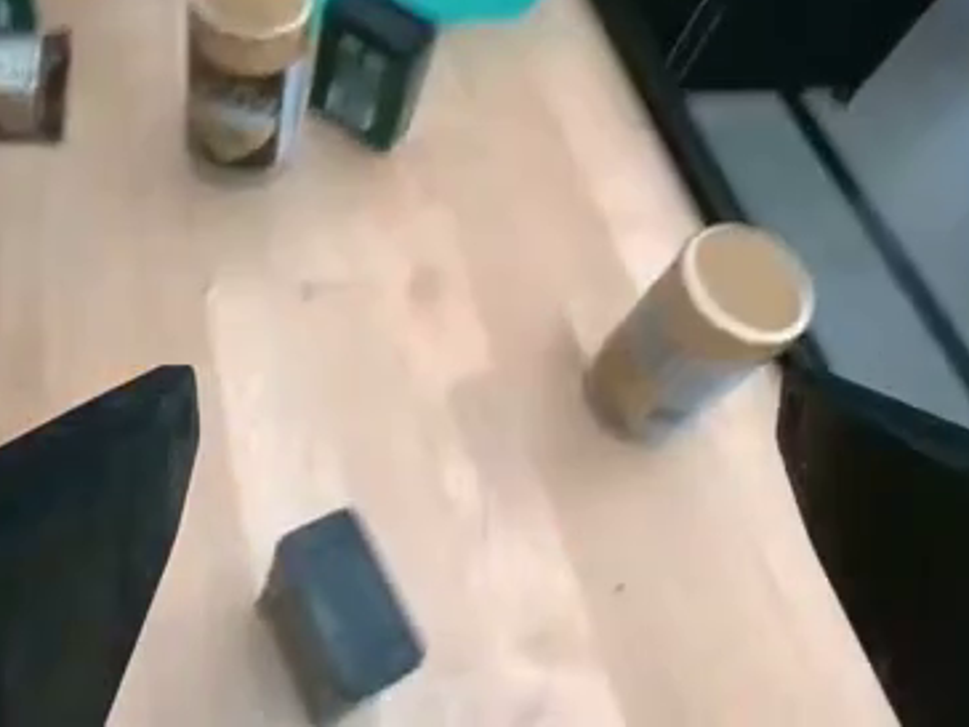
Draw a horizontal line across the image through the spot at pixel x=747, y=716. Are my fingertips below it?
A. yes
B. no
B.
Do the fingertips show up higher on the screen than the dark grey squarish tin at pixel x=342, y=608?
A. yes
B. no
A.
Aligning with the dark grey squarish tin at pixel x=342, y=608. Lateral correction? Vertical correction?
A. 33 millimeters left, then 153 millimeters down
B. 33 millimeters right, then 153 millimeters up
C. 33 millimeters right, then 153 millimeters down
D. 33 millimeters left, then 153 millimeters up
A.
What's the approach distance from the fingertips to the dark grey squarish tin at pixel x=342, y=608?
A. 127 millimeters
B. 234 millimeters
A.
